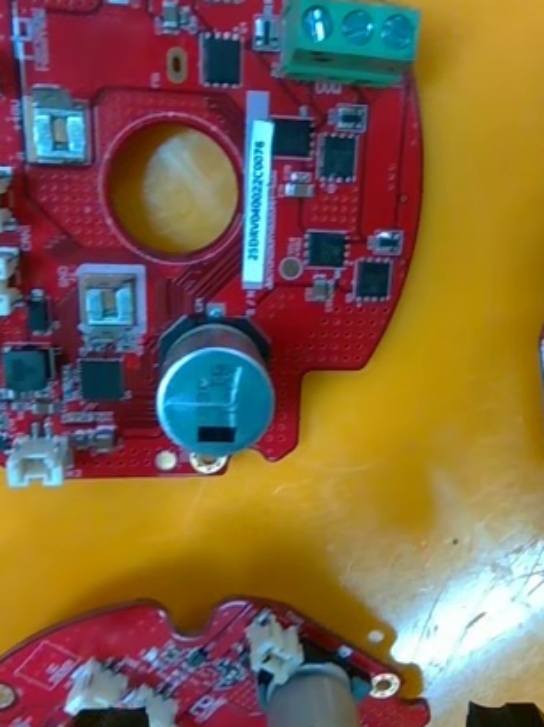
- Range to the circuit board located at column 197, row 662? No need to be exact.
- 12 centimeters
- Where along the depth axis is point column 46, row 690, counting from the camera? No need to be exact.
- 12 centimeters
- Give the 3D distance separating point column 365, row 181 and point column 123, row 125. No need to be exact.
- 4 centimeters
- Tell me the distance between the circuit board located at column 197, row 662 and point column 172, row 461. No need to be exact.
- 4 centimeters
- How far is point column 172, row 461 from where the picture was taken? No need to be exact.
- 12 centimeters
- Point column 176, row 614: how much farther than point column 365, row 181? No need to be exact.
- 3 centimeters
